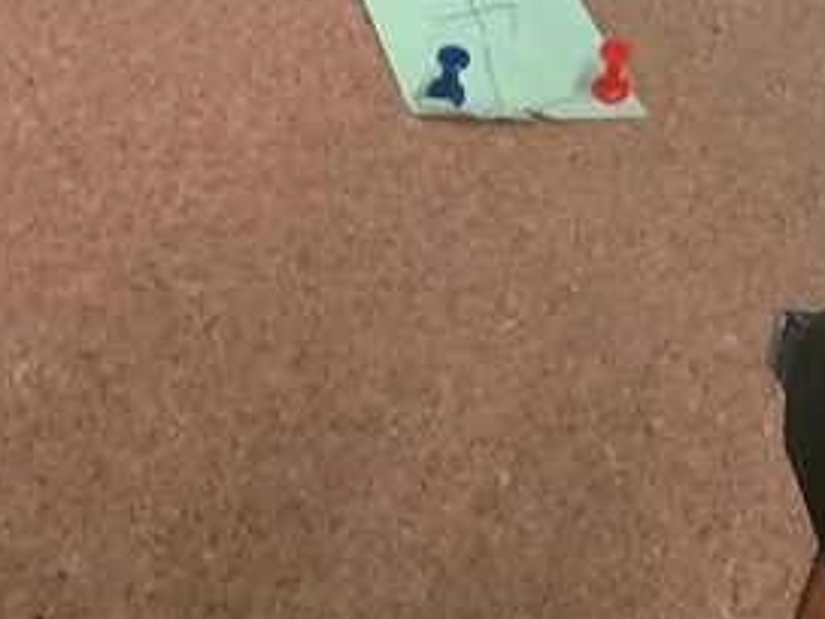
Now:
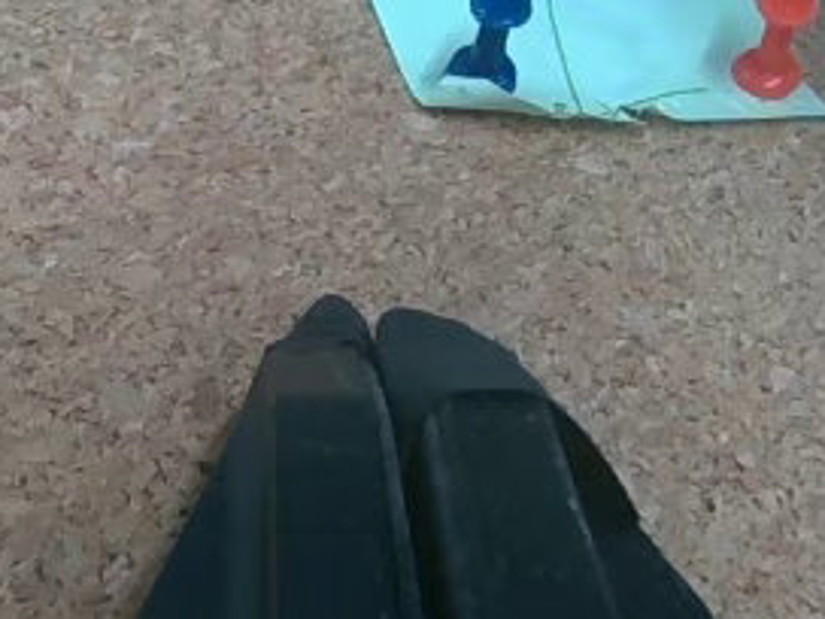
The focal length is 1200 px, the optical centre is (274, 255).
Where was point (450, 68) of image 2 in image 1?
[427, 92]
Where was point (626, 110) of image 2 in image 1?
[527, 112]
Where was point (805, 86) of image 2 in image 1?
[633, 96]
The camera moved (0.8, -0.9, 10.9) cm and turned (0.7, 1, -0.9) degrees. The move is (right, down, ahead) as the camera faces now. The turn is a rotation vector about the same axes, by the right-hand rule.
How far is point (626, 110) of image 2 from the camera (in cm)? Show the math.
Match in image 1: (527, 112)
Lens distortion: small
With the camera's turn undone = (527, 112) rotated by (-0.7, -1, 0.9) degrees = (507, 131)
Shift in x = 507 - 626 = -119 px
Pixels from centre = 507 - 274 = 233 px
Depth = (focal length × move right - pixels from centre × move ahead) / shift = (1200 × 0.8 - 233 × 10.9) / (-119) = (960 - 2539.7) / (-119) = -1579.7 / (-119) = 13.3 cm
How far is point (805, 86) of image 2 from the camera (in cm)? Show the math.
Match in image 1: (633, 96)
Lens distortion: small
With the camera's turn undone = (633, 96) rotated by (-0.7, -1, 0.9) degrees = (612, 117)
Shift in x = 612 - 805 = -193 px
Pixels from centre = 612 - 274 = 338 px
Depth = (focal length × move right - pixels from centre × move ahead) / shift = (1200 × 0.8 - 338 × 10.9) / (-193) = (960 - 3684.2) / (-193) = -2724.2 / (-193) = 14.1 cm
